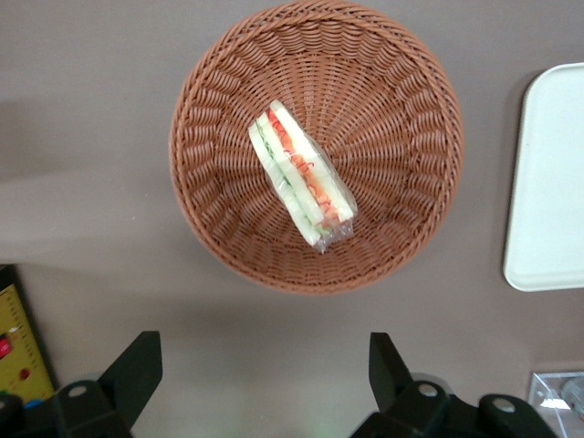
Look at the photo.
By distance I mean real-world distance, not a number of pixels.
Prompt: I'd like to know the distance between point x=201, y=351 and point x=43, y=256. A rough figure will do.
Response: approx 0.24 m

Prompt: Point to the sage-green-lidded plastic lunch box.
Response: I'd need a view that shows the sage-green-lidded plastic lunch box, and this one doesn't.

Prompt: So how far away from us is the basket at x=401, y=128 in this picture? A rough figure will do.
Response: That's 0.38 m.

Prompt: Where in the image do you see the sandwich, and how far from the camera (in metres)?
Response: x=300, y=178, 0.31 m

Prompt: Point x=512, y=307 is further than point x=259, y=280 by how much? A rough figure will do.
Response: Depth difference is 0.07 m.

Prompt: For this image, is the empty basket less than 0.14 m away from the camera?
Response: I can't tell, because I don't see any empty basket.

